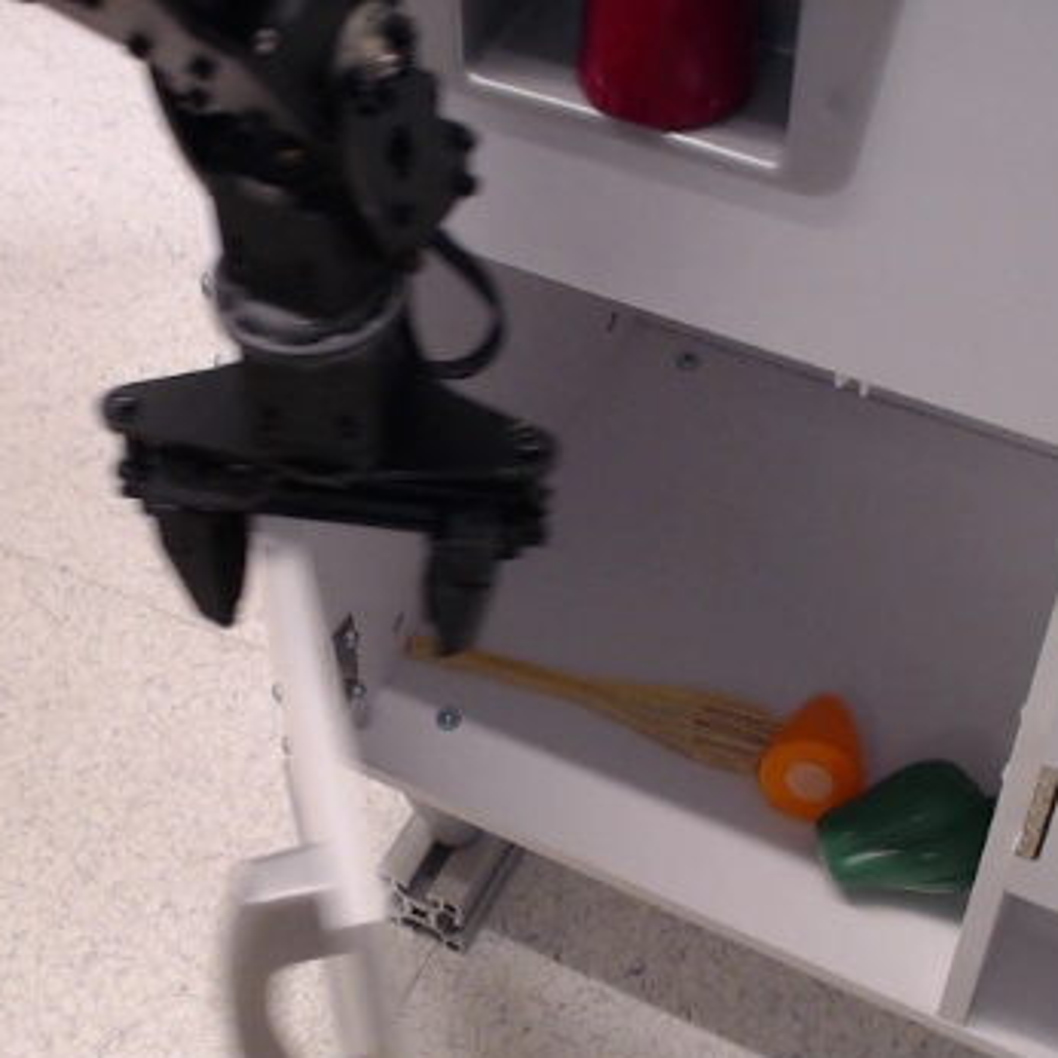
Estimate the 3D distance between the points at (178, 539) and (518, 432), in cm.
8.5
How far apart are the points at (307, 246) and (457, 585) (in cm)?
10.5
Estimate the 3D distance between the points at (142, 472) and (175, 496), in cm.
1.4
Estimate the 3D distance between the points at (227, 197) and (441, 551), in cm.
10.3
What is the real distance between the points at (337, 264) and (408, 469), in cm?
6.5
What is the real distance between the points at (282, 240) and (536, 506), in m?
0.10
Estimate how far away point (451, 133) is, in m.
0.36
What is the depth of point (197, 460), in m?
0.43
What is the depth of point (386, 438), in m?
0.41
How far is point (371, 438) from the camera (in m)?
0.40
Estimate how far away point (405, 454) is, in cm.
41.2
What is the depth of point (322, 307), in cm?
36.8
